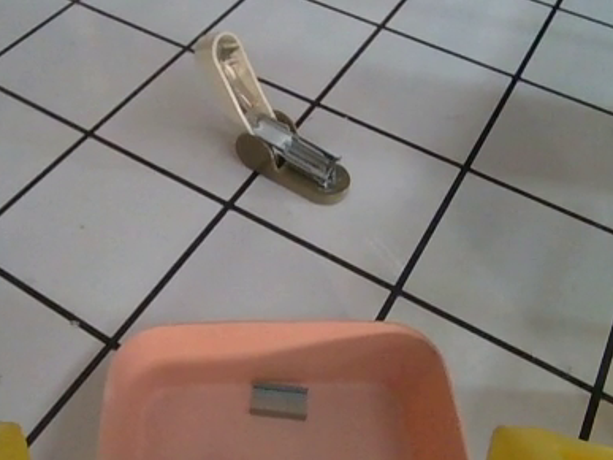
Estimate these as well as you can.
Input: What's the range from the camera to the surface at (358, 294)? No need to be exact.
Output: 32 centimetres
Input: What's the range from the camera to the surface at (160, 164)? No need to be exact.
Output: 36 centimetres
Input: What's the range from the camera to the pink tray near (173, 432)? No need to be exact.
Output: 26 centimetres
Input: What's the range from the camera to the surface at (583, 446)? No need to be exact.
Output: 9 centimetres
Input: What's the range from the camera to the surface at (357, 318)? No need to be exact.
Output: 31 centimetres
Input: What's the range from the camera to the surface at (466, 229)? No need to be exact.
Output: 35 centimetres
